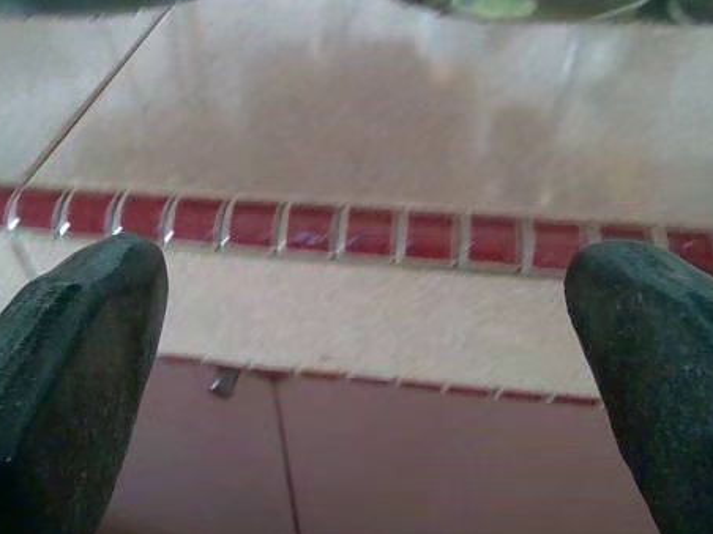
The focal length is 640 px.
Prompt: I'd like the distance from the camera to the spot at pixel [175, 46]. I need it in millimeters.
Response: Approximately 293 mm.

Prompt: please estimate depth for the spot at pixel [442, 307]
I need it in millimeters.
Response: Approximately 205 mm.

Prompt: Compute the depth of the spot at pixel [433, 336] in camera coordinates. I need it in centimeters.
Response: Approximately 22 cm.

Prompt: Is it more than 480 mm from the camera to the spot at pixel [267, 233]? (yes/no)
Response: No.

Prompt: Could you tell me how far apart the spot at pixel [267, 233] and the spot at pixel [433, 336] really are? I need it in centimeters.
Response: Approximately 7 cm.

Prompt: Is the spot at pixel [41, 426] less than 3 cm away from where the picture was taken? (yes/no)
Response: No.

